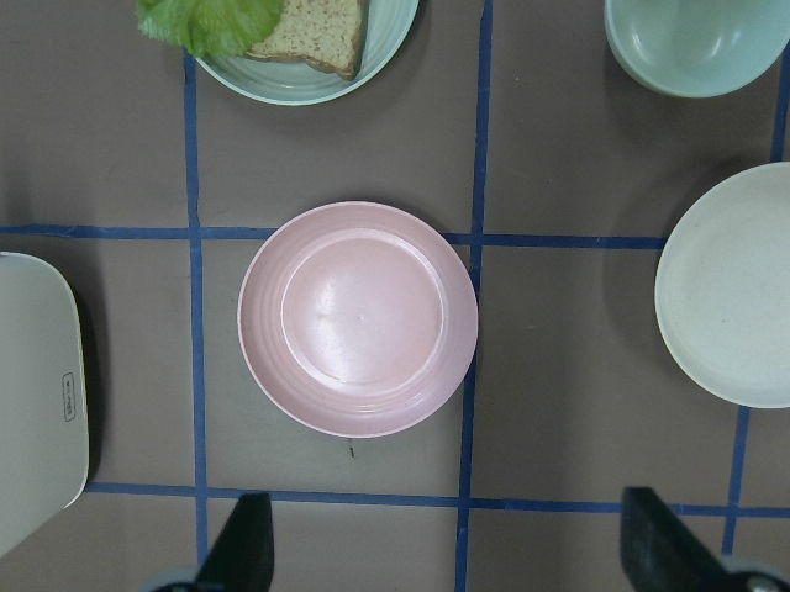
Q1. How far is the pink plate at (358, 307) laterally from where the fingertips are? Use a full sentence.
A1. I need to move sideways to line up with the pink plate at (358, 307), and the move is 50mm left.

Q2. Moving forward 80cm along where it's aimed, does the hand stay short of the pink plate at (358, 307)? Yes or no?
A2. no

